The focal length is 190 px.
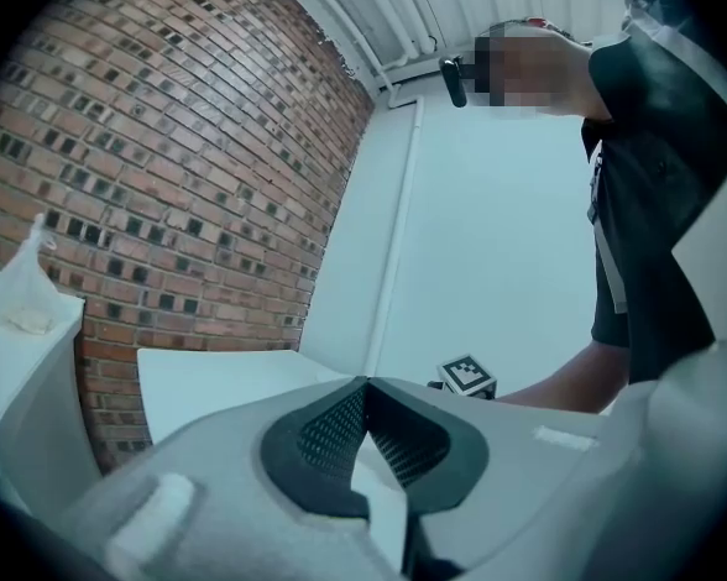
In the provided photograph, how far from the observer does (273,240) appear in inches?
26.79

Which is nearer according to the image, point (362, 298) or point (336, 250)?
point (362, 298)

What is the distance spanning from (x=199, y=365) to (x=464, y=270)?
849 mm

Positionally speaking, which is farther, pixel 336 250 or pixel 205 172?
pixel 336 250

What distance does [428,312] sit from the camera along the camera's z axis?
61.2 centimetres

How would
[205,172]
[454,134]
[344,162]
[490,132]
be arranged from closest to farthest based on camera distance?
[205,172], [490,132], [454,134], [344,162]

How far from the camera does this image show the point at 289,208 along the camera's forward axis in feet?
2.33

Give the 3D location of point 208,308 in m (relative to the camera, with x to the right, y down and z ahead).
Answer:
(-0.511, 0.062, 0.510)

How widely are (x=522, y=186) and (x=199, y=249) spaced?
1.13 m

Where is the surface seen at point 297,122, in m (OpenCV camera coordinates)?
(-0.290, -0.732, 0.620)

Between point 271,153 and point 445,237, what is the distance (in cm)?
73.9

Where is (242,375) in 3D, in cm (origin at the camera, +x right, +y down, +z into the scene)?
(-33.5, 23.8, 44.3)

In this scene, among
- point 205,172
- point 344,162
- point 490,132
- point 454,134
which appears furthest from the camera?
point 344,162

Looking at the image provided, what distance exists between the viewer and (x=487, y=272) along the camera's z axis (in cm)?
53.9

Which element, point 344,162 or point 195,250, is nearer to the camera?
point 195,250

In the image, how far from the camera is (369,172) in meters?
0.90

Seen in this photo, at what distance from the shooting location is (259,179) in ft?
1.87

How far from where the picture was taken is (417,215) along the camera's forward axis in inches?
27.90

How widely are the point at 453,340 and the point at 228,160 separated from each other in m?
0.95

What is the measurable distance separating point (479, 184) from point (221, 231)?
946 mm

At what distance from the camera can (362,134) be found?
987mm

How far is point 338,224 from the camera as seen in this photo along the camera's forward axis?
918 mm

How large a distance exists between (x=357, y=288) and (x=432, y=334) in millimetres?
345
